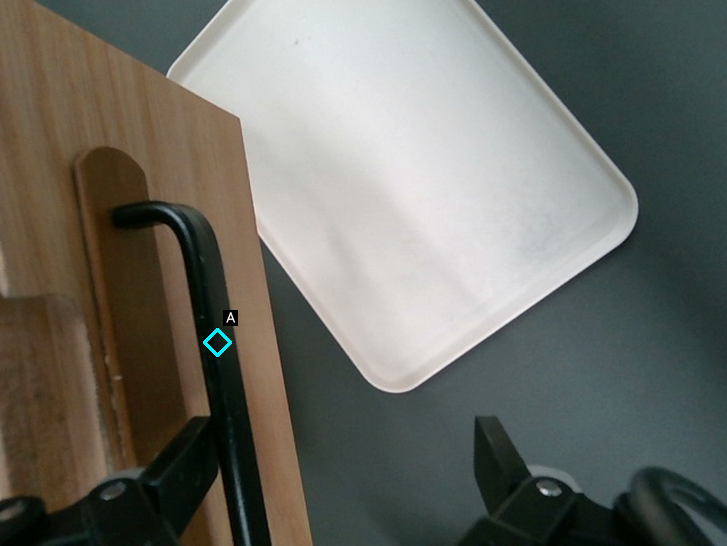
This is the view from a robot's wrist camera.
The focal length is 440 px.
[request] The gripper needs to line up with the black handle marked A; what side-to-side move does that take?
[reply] Roughly 3.8 cm to the left.
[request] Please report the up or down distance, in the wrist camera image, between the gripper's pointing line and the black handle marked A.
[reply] You need 3.4 cm up.
